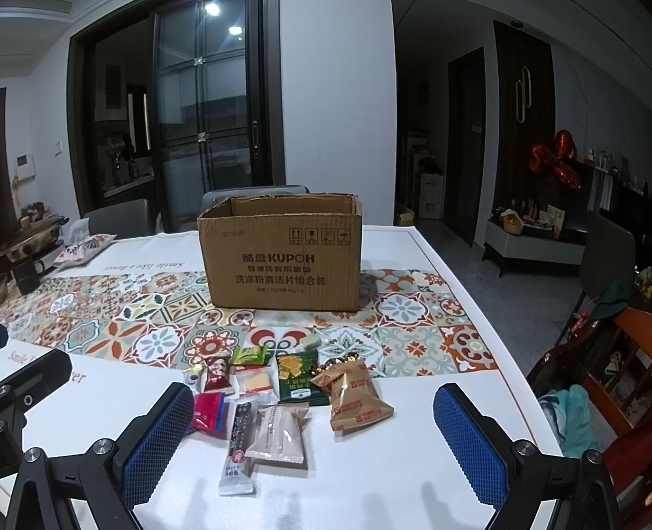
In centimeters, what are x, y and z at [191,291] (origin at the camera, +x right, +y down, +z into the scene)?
(-25.5, 4.6, 51.3)

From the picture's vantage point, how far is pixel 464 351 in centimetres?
35.3

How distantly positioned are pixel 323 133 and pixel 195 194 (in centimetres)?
88.4

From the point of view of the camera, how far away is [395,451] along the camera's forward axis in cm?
22.8

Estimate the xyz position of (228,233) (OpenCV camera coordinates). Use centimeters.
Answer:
(-13.6, -4.7, 39.4)

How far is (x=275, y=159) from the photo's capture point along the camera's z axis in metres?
1.509

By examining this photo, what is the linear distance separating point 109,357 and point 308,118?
4.696 feet

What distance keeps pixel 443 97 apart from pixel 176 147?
322.2 centimetres

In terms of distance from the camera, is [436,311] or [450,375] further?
[436,311]

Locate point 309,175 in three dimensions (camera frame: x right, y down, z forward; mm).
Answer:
(-87, -491, 1545)

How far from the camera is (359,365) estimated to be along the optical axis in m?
0.289

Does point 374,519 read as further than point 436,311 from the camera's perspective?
No

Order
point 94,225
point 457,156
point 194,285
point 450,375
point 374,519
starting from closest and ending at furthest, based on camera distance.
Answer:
point 374,519, point 450,375, point 194,285, point 94,225, point 457,156

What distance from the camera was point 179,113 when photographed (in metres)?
1.466

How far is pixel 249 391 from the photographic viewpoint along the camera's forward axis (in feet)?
0.942

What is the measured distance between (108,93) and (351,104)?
2.416 meters

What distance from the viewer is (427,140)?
3715mm

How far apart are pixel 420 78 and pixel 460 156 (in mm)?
1440

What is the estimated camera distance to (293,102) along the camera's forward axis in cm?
137.3

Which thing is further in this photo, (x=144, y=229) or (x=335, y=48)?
(x=335, y=48)

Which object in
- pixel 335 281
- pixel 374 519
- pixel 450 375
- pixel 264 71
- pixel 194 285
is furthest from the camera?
pixel 264 71

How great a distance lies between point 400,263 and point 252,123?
1326 millimetres

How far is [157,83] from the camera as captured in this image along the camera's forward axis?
1.359m
